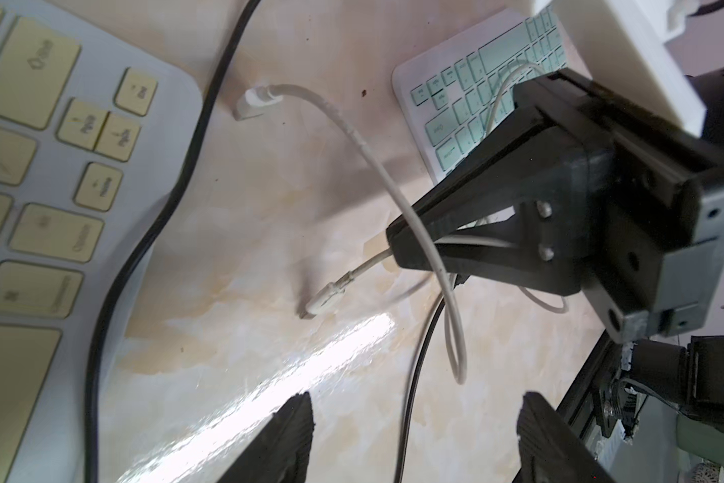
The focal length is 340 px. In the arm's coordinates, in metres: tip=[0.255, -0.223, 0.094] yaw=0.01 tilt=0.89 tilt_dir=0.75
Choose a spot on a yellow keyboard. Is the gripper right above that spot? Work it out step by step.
Yellow keyboard: at (58, 118)
Spot straight below the gripper: (289, 351)
Gap right in the picture: about -0.079 m
Gap up in the picture: about 0.083 m
Picture right, in the arm's axes = (cos(yaw), sin(yaw)) = (cos(0.01), sin(0.01)) = (1.000, 0.010)
Picture up, in the arm's axes = (-sin(yaw), cos(yaw)) = (-0.010, 1.000)
Move = gap right * picture right + gap up * picture up = -0.079 * (1.000, 0.010) + 0.083 * (-0.010, 1.000) = (-0.080, 0.082) m
New position = tip + move = (0.255, -0.223) + (-0.080, 0.082) = (0.175, -0.141) m
Distance to move = sqrt((-0.080)^2 + 0.082^2) = 0.115 m
Lined up (within 0.02 m)? 0.115 >= 0.02, so no
